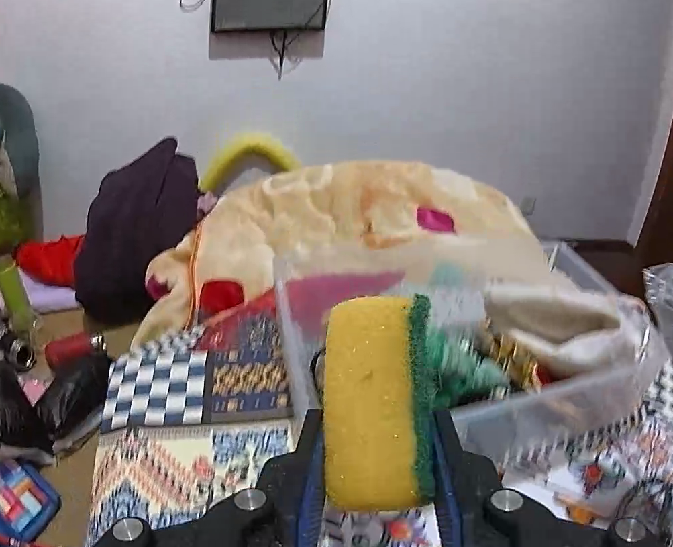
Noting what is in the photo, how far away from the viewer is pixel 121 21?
1155 millimetres

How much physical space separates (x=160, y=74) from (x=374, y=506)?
1.593m

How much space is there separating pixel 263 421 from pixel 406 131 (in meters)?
1.517

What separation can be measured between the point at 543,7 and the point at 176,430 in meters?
1.941

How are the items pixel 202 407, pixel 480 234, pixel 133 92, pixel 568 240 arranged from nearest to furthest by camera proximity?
pixel 202 407 → pixel 480 234 → pixel 133 92 → pixel 568 240

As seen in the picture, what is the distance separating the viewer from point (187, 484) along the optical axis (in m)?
0.221

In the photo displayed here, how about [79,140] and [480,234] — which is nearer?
[480,234]

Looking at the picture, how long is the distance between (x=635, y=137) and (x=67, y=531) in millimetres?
2638

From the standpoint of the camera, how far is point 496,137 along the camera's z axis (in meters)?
1.650

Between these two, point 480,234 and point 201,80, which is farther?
point 201,80

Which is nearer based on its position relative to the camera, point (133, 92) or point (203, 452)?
point (203, 452)

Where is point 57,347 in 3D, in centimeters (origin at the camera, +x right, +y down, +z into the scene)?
(-53.7, 12.3, 64.7)

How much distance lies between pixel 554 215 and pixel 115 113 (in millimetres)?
2072

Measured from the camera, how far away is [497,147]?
5.495 ft

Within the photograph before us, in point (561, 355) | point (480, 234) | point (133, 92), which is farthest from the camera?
point (133, 92)

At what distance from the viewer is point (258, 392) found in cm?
28.8

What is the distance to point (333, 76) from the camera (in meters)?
1.427

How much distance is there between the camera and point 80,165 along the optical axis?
137.9cm

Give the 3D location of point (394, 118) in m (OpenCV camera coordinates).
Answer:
(0.215, -0.619, 1.550)

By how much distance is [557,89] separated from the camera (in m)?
1.558

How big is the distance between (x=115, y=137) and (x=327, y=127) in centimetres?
82.9

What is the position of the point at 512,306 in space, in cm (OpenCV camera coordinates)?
(12.6, 2.2, 27.8)

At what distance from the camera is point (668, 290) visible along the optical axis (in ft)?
0.467
